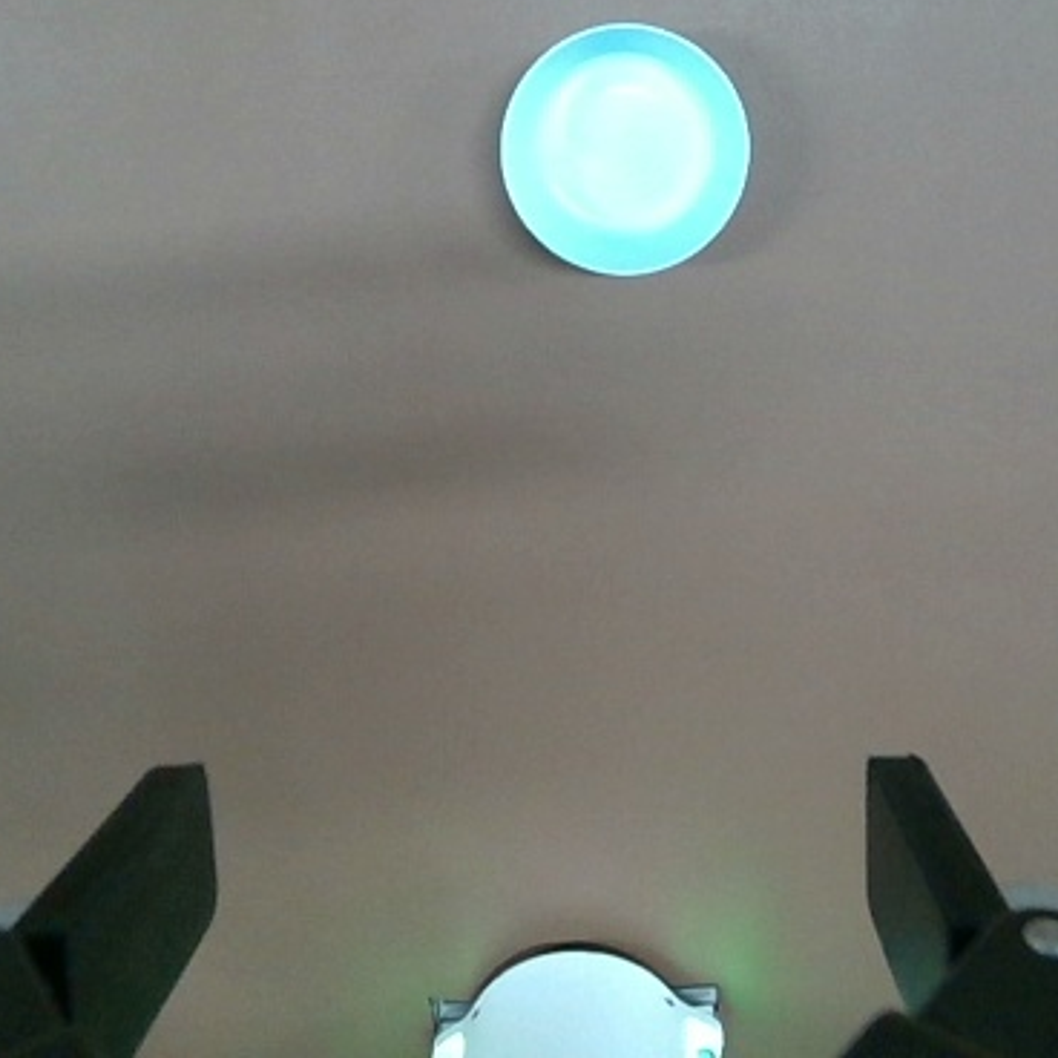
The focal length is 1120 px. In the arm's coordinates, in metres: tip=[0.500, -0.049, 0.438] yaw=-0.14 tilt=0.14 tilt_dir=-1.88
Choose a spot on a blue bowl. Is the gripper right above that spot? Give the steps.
Blue bowl: at (622, 150)
Spot straight below the gripper: (603, 278)
Gap right in the image ≈ 0.010 m
Gap up in the image ≈ 0.063 m
Image right, in the arm's axes = (cos(yaw), sin(yaw)) = (cos(-0.14), sin(-0.14)) = (0.990, -0.140)
Image up, in the arm's axes = (-sin(yaw), cos(yaw)) = (0.140, 0.990)
Move = gap right × image right + gap up × image up = 0.010 × (0.990, -0.140) + 0.063 × (0.140, 0.990) = (0.019, 0.061) m
Goal = tip + move = (0.500, -0.049) + (0.019, 0.061) = (0.519, 0.012) m
Length of the move = √(0.019² + 0.061²) = 0.064 m
Lined up (within 0.02 m)? 0.064 ≥ 0.02, so no
